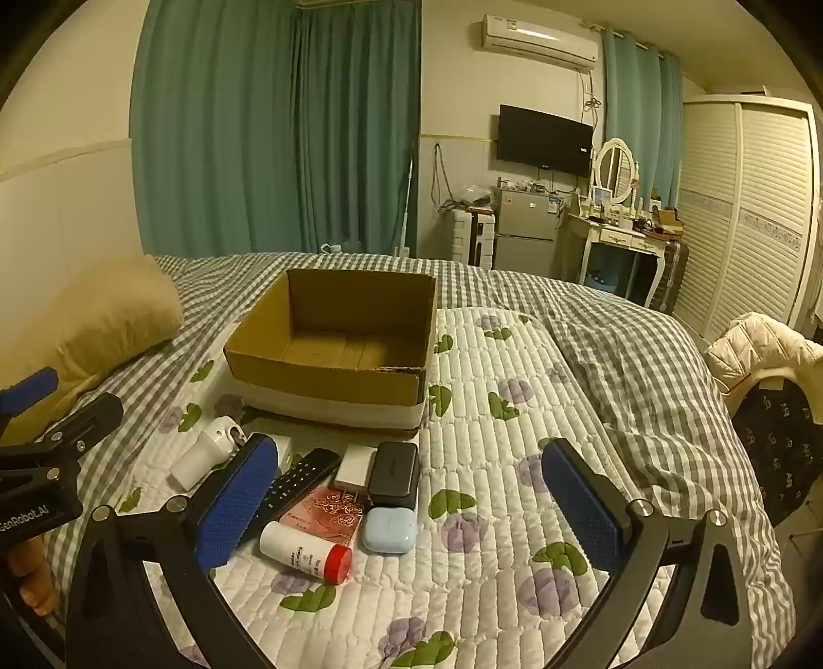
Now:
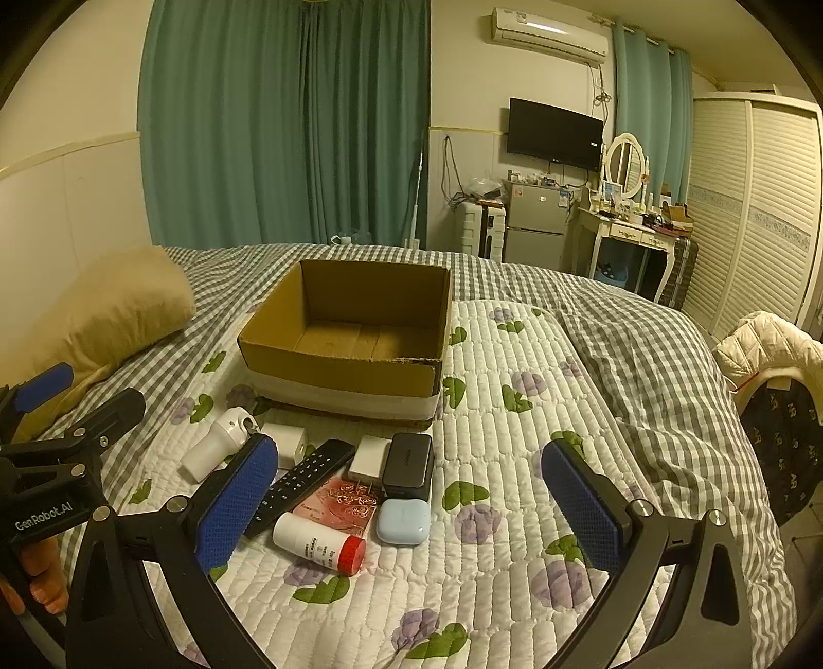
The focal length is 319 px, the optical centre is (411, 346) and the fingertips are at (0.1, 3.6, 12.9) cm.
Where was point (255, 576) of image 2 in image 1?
[243, 584]
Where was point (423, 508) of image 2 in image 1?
[409, 516]
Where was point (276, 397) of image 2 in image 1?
[263, 406]
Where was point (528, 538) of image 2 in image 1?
[515, 545]
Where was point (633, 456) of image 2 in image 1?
[622, 462]
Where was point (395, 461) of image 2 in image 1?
[381, 470]
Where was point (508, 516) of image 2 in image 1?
[495, 524]
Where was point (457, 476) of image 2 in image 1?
[443, 484]
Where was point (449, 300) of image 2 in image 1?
[435, 308]
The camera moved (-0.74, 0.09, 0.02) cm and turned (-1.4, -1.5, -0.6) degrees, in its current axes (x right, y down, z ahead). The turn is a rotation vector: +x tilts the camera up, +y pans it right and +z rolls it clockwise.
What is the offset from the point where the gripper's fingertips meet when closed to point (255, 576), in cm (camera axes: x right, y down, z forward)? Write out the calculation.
In image 1: (243, 584)
Lens distortion: too large to triangulate
Estimated depth ≈ 19.5 cm
Right of the camera ≈ -13.4 cm
Down from the camera ≈ 19.8 cm
Offset = (right, down, depth) − fingertips = (-13.4, 19.8, 19.5) − (0.1, 3.6, 12.9) = (-13.5, 16.2, 6.6) cm
Between the fingers? no
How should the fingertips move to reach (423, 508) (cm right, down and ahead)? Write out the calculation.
In image 1: (409, 516)
Lens distortion: too large to triangulate
Estimated depth ≈ 26.3 cm
Right of the camera ≈ 1.1 cm
Down from the camera ≈ 14.7 cm
Offset = (right, down, depth) − fingertips = (1.1, 14.7, 26.3) − (0.1, 3.6, 12.9) = (1.0, 11.1, 13.4) cm
Between the fingers? no
